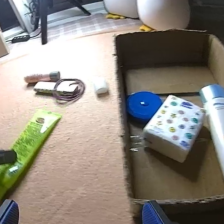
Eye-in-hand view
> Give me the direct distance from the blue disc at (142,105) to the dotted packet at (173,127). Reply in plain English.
Around 6.3 cm.
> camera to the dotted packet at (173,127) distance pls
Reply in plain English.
Approximately 20.5 cm.
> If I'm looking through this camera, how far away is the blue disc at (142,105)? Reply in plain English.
Close to 25.6 cm.
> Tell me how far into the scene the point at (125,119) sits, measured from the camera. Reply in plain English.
The point at (125,119) sits about 21.4 cm away.
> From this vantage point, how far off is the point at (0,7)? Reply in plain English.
50.4 cm.
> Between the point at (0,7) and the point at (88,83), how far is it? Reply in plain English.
Best guess: 47.4 cm.
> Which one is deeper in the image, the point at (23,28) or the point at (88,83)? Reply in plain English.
My answer is the point at (23,28).
